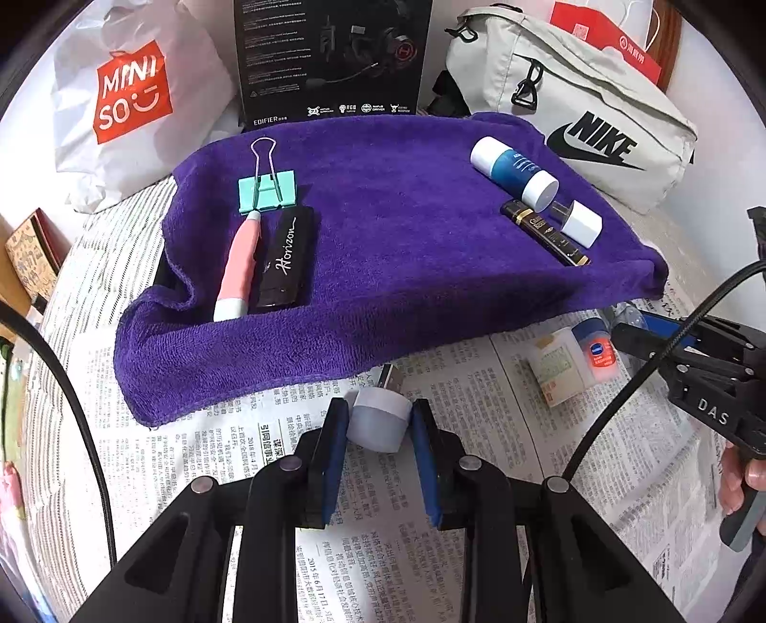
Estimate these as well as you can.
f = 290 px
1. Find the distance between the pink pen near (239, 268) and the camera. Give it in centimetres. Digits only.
14.4
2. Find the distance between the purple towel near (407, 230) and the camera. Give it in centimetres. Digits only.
18.0
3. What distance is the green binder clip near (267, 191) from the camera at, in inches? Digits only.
7.0
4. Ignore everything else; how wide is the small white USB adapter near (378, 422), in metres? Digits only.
0.022
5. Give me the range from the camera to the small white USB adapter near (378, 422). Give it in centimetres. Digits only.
10.7
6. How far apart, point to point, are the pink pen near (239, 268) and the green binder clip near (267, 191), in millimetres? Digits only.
73
